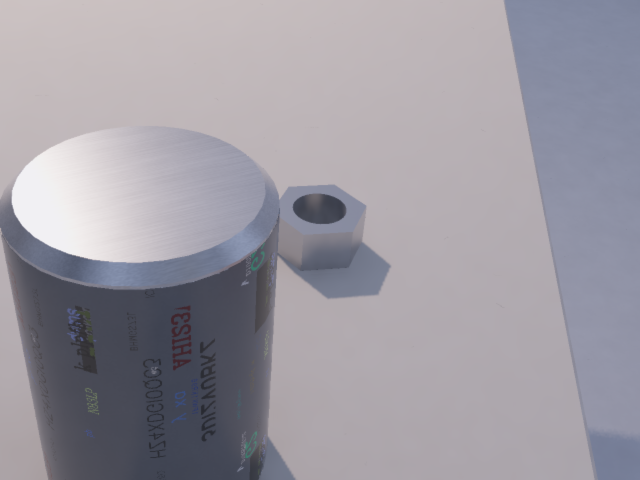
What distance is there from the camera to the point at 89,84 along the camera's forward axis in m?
0.504

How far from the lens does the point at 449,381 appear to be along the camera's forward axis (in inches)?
12.82

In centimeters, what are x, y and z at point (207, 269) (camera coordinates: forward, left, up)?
(20.1, 2.7, -0.7)

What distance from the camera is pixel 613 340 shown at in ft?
5.525

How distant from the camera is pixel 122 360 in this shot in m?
0.209

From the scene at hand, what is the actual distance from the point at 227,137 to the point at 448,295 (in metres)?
0.167

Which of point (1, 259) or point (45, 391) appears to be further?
point (1, 259)

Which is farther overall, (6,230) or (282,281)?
(282,281)

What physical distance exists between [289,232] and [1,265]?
0.126 m

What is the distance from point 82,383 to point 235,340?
0.041m

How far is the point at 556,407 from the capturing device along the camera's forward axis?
319 mm

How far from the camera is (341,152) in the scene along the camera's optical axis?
46.1cm

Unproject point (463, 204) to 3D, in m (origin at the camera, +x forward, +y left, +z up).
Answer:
(0.428, -0.074, 0.018)

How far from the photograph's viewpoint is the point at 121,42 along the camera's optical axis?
0.556 meters

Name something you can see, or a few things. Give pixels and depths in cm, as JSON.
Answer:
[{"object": "can", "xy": [145, 303], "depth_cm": 19.9}]

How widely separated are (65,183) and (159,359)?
5.4cm

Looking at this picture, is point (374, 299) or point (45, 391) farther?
point (374, 299)

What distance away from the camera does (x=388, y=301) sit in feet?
1.187
